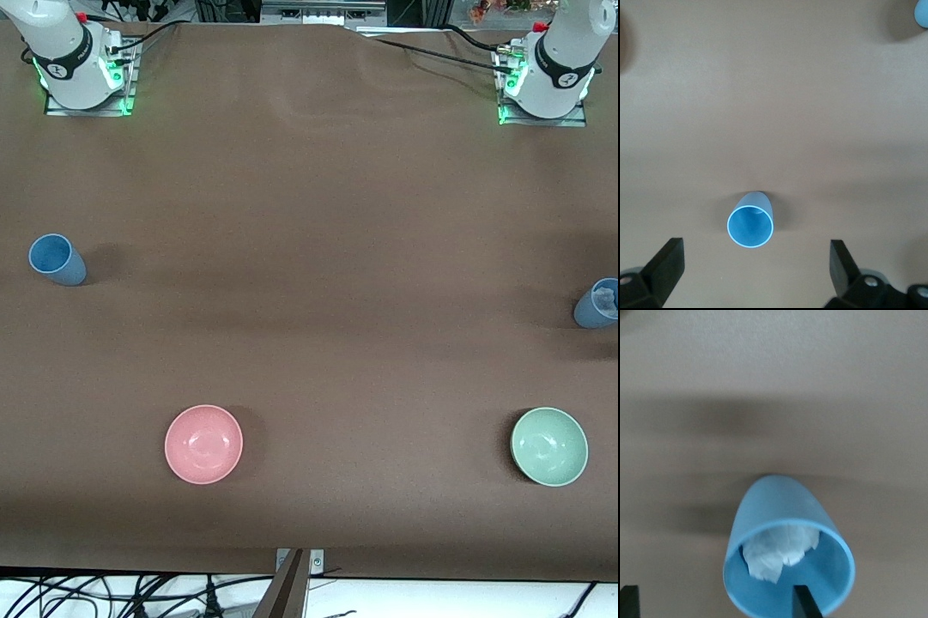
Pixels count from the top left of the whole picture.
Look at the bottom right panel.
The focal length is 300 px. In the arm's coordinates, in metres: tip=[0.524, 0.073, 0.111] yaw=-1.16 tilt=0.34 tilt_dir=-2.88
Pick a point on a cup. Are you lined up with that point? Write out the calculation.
Cup: pixel (777, 504)
Going straight down, the gripper lands at: (729, 497)
Gap right in the picture ≈ 0.038 m
Gap up in the picture ≈ 0.032 m (measured in the arm's xy plane; from this camera angle, the point appears below the landing spot)
Picture right, in the arm's axes = (cos(yaw), sin(yaw)) = (cos(-1.16), sin(-1.16)) = (0.399, -0.917)
Picture up, in the arm's axes = (-sin(yaw), cos(yaw)) = (0.917, 0.399)
Move = gap right × picture right + gap up × picture up = 0.038 × (0.399, -0.917) + 0.032 × (0.917, 0.399) = (0.045, -0.022) m
New position = tip + move = (0.524, 0.073) + (0.045, -0.022) = (0.569, 0.051) m
Length of the move = √(0.045² + (-0.022)²) = 0.050 m
Lined up (within 0.02 m)? 0.050 ≥ 0.02, so no
